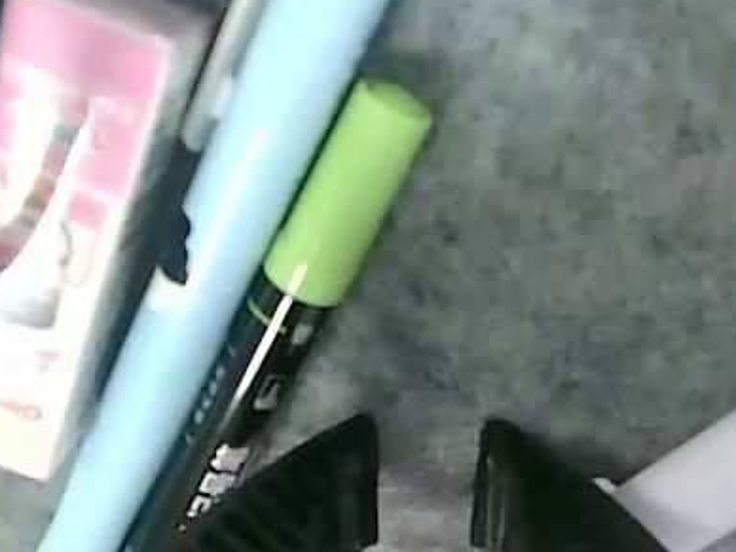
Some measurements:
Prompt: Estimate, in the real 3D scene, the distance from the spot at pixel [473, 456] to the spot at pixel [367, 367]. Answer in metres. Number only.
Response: 0.020

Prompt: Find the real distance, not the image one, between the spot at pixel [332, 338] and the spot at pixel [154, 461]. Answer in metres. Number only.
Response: 0.028

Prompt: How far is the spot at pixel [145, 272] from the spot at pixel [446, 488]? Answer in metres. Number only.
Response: 0.051

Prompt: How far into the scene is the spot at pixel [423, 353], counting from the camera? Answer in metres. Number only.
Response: 0.112

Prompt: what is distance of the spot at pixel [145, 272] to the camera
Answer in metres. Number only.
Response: 0.107

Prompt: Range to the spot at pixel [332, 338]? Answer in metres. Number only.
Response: 0.113

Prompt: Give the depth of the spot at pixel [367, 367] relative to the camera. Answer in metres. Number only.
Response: 0.114

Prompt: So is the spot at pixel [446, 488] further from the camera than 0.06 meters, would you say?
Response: yes

